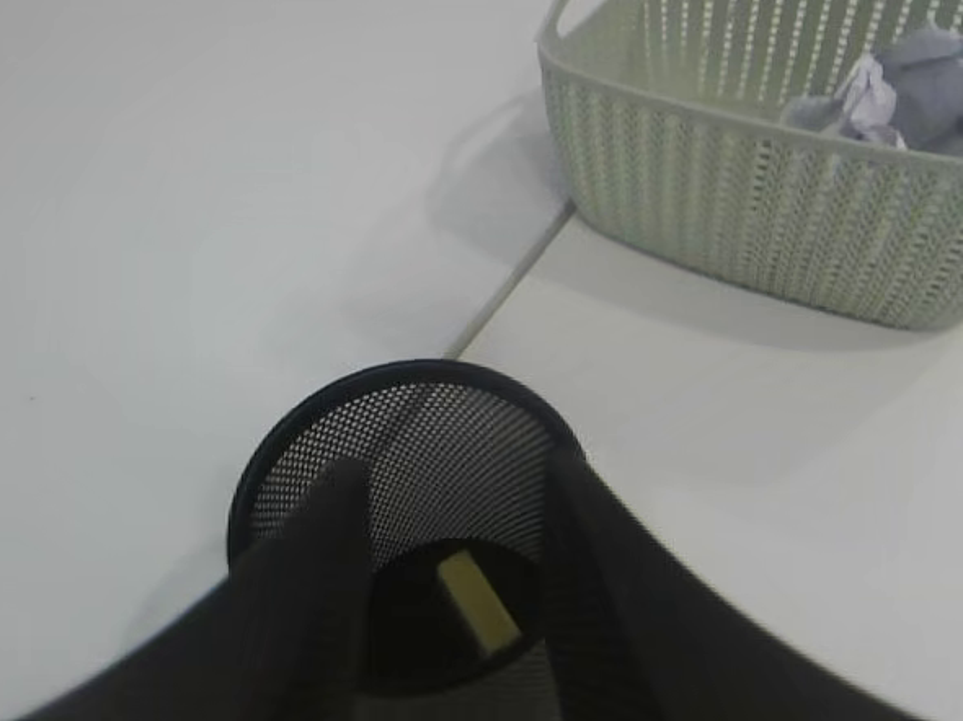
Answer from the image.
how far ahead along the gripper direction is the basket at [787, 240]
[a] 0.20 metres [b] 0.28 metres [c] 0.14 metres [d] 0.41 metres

a

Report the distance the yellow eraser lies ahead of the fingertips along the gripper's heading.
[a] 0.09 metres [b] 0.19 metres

a

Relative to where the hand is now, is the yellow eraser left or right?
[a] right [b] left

a

